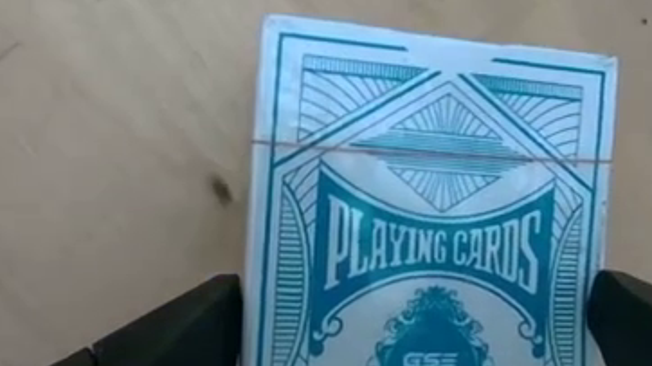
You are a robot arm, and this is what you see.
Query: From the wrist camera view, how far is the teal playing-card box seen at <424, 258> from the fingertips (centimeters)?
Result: 1.1 cm
